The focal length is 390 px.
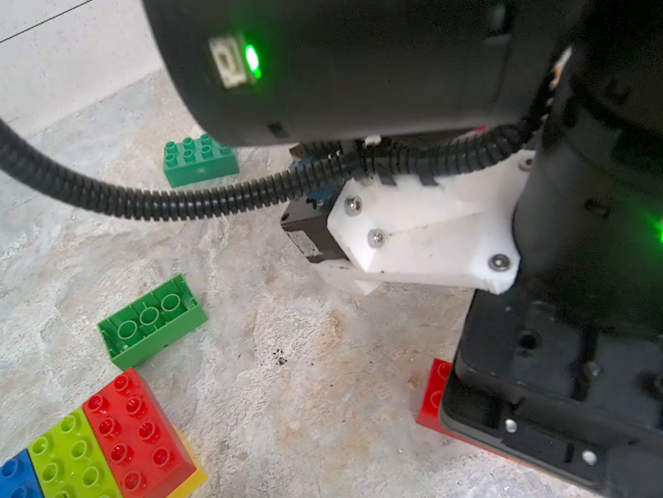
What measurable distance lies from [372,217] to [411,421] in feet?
0.41

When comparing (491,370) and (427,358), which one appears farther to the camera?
(427,358)

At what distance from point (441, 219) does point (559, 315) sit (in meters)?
0.04

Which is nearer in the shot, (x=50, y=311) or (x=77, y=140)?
(x=50, y=311)

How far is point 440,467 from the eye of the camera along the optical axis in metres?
0.20

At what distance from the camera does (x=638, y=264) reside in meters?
0.11

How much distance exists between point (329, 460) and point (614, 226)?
167 millimetres

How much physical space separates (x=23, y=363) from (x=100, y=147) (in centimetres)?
21.7

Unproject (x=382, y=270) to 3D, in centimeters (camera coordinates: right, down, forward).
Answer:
(1.7, 0.8, 14.2)

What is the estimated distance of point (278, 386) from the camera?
0.760 feet

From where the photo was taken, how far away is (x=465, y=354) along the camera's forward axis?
12.3cm

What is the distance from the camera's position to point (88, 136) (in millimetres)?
403

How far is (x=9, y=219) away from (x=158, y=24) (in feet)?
1.22

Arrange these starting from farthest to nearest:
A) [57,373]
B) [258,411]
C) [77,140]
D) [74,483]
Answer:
[77,140] > [57,373] > [258,411] > [74,483]

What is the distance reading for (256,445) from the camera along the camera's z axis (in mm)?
212

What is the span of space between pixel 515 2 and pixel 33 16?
495 millimetres

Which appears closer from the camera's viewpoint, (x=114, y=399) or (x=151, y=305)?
(x=114, y=399)

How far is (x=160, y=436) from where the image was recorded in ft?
0.60

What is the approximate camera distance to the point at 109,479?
0.17m

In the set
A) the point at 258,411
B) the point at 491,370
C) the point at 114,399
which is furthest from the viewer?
the point at 258,411

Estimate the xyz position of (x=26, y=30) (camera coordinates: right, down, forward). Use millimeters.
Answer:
(-309, -205, 399)

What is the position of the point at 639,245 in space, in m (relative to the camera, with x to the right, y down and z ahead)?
(0.074, 0.000, 0.104)

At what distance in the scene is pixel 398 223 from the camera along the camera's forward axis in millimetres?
144
